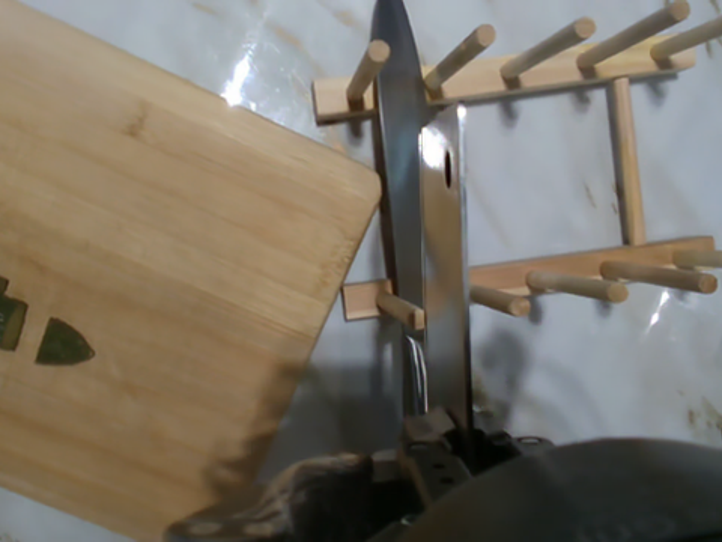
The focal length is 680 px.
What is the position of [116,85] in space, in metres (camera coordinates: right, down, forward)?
(-0.126, -0.095, 0.347)

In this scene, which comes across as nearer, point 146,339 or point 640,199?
point 146,339

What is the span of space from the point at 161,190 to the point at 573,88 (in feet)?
0.784

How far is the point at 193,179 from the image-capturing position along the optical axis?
0.355 meters

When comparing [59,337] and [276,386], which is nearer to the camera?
[59,337]

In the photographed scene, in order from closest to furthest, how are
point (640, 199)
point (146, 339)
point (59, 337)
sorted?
point (59, 337)
point (146, 339)
point (640, 199)

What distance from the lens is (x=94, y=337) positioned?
35.5 centimetres

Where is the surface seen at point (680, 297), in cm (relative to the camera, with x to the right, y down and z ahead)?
(19.0, 1.6, 41.4)

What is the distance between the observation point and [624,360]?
41.2 cm

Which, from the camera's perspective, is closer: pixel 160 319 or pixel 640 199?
pixel 160 319

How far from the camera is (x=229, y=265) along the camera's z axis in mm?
361

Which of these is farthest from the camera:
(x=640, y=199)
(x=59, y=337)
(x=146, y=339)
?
(x=640, y=199)

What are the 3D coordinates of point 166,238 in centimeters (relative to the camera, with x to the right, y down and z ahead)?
(-10.3, -1.7, 35.6)

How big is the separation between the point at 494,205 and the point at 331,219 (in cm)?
9.8

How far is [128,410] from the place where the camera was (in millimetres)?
359

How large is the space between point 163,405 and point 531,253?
0.736ft

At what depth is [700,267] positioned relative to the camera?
1.342ft

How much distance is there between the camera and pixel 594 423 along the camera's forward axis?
0.412 m

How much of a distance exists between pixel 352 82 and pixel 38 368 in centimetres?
21.9

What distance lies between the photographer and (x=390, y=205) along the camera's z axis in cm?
35.4

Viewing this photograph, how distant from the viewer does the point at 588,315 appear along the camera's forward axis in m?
0.407

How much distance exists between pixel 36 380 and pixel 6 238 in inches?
2.96

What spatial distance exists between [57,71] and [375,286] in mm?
199
